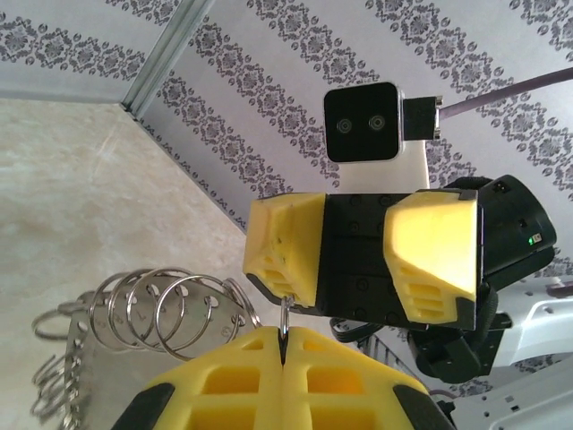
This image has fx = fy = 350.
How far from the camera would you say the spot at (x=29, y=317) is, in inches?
The camera is 12.7 in from the spot at (x=29, y=317).
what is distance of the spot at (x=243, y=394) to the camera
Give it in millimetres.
About 61 mm.
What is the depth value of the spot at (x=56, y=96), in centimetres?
61.7 cm from the camera.
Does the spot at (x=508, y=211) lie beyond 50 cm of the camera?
no
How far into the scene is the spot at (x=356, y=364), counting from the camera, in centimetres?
Estimated at 7.1 cm.
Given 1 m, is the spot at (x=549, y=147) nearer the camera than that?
yes
